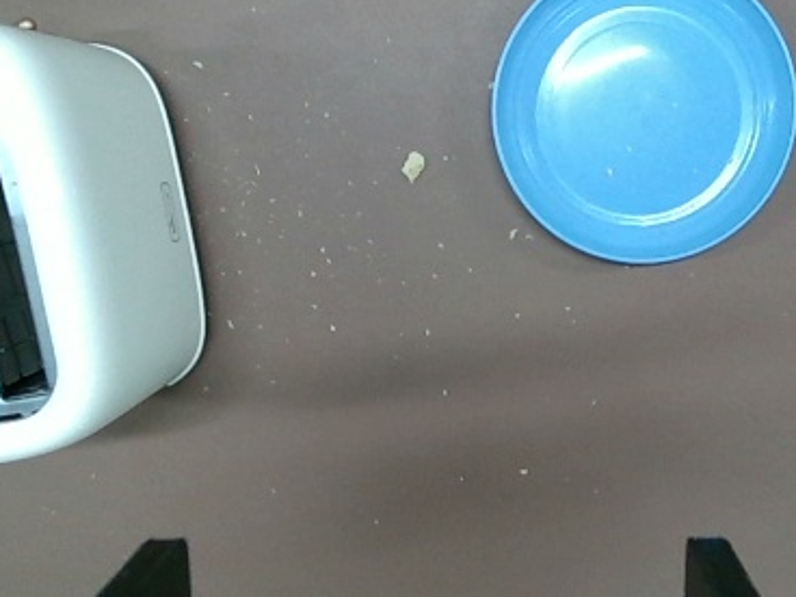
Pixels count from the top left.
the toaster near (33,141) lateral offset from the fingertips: 21.3 centimetres left.
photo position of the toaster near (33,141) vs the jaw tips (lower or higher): Higher.
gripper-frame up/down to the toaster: 8.8 centimetres up.
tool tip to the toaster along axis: 24.8 centimetres.
